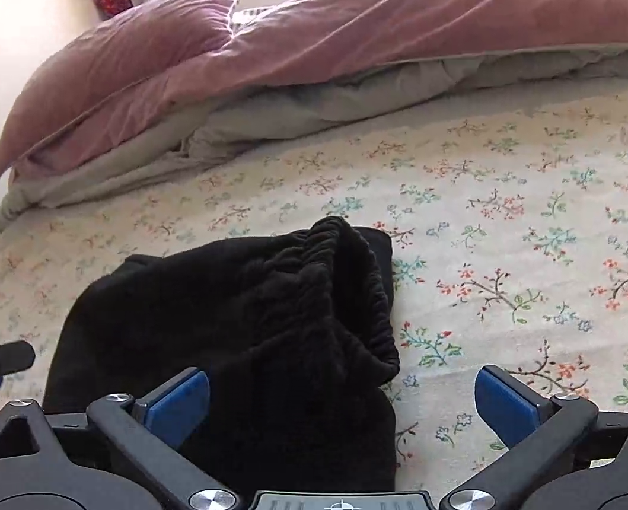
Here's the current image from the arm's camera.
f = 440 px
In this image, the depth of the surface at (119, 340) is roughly 29.7 cm.
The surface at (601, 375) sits 21.7 cm from the camera.
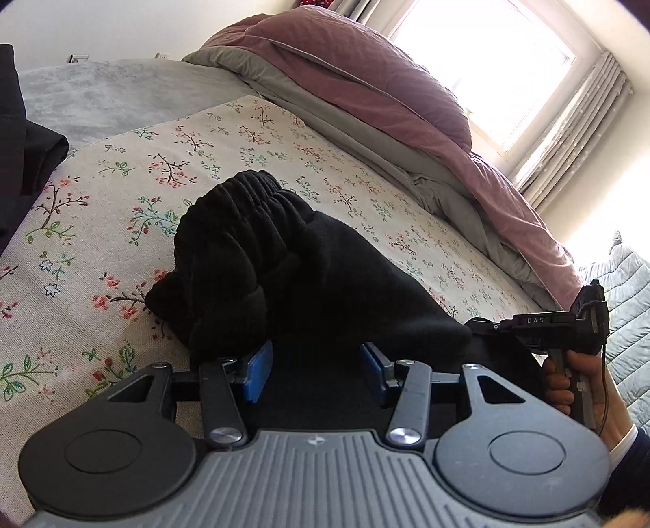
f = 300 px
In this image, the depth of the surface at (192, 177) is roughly 25.7 cm.
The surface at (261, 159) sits 36.5 cm from the camera.
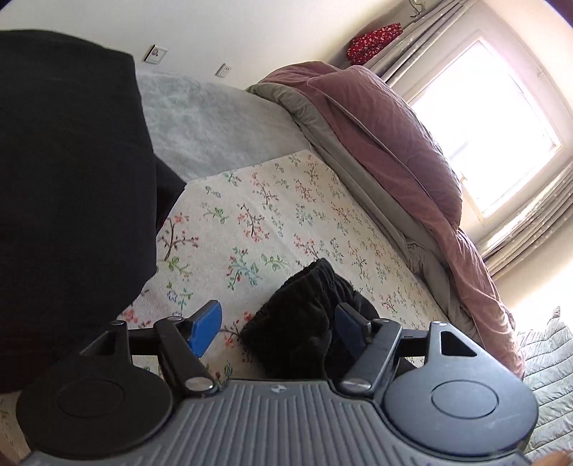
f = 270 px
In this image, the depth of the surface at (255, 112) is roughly 54.3 cm.
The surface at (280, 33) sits 124.6 cm from the camera.
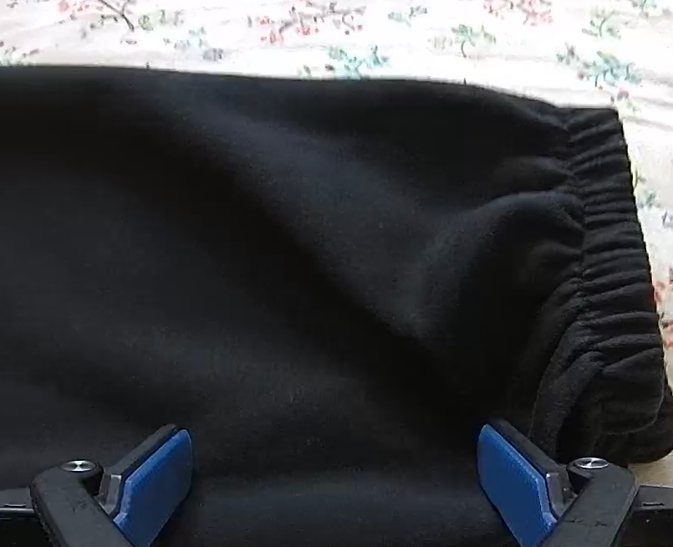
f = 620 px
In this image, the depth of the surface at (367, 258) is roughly 17.8 cm.
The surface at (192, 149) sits 20.1 cm from the camera.
